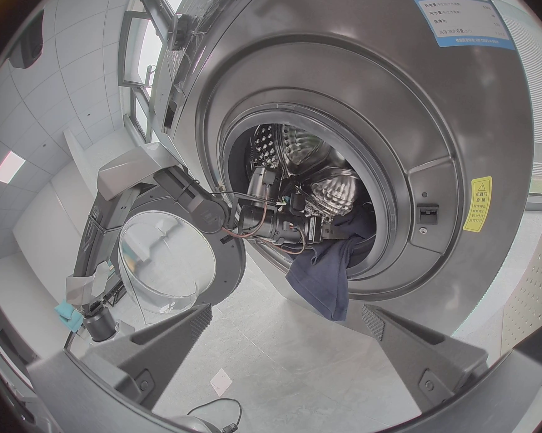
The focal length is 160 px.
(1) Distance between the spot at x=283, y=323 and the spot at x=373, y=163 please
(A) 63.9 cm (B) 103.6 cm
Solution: (A) 63.9 cm
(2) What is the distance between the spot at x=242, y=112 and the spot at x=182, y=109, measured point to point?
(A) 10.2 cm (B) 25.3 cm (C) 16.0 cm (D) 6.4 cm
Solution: (C) 16.0 cm
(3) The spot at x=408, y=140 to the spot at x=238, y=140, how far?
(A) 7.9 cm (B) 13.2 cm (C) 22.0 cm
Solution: (C) 22.0 cm
